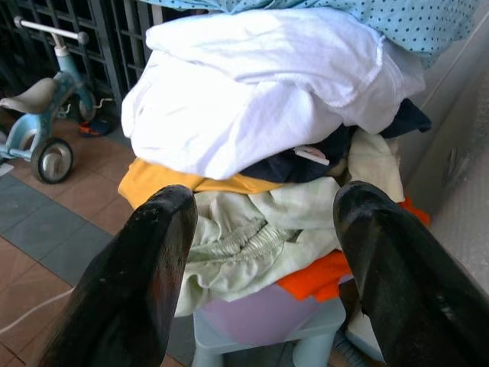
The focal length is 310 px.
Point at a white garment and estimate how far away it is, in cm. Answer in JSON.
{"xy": [252, 92], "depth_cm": 23.5}
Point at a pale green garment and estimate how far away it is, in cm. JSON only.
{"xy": [252, 245], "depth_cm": 29.1}
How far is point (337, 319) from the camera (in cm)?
60.7
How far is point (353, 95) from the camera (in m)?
0.223
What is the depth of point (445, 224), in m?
0.450
